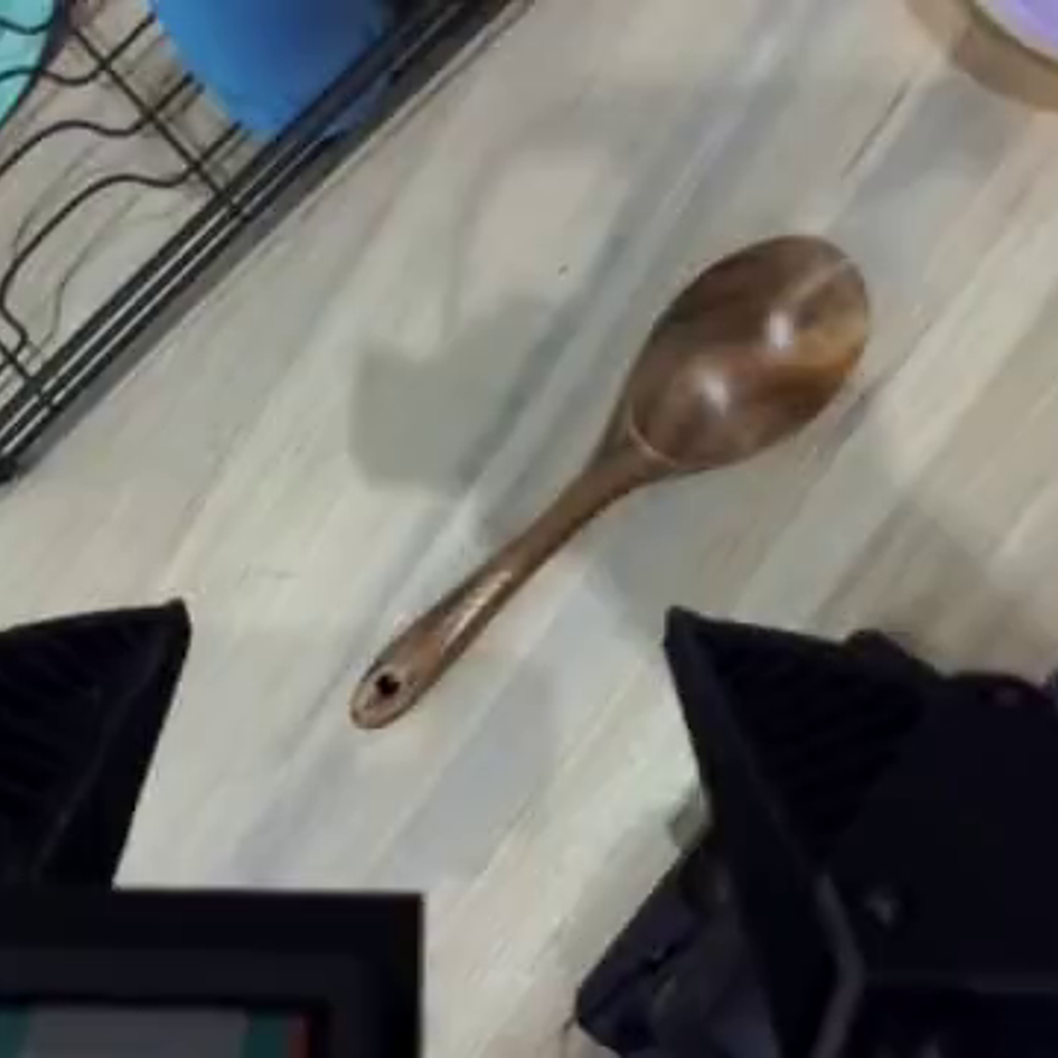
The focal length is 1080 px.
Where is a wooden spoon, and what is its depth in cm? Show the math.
Pixel: (756, 339)
Endpoints: (376, 727), (846, 257)
Apparent size = √((846 - 376)² + (727 - 257)²) = 665 px
Real size ≈ 25.6 cm
Distance = focal length × real size / apparent size = 1080 × 25.6 / 665 = 41.6 cm
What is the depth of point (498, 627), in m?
0.443
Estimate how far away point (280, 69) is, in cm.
34.2
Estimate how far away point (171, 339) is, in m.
0.444
